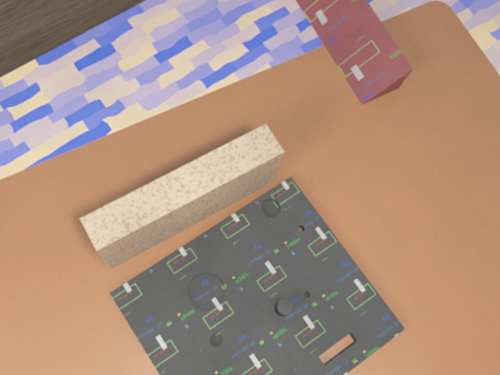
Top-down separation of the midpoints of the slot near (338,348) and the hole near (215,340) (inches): 4.0 inches
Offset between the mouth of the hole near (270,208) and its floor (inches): 0.2 inches
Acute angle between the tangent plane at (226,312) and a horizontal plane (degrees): 0°
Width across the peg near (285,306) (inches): 0.5 inches
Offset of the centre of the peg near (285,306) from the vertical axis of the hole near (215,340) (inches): 2.4 inches
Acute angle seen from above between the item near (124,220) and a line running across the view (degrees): 31°
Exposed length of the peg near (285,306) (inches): 0.6 inches
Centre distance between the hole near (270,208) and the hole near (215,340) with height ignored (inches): 4.9 inches
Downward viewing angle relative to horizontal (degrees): 70°
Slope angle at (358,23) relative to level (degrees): 40°
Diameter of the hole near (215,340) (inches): 0.4 inches
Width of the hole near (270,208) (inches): 0.7 inches
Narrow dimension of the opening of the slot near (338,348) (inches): 0.3 inches
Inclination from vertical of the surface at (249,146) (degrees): 90°
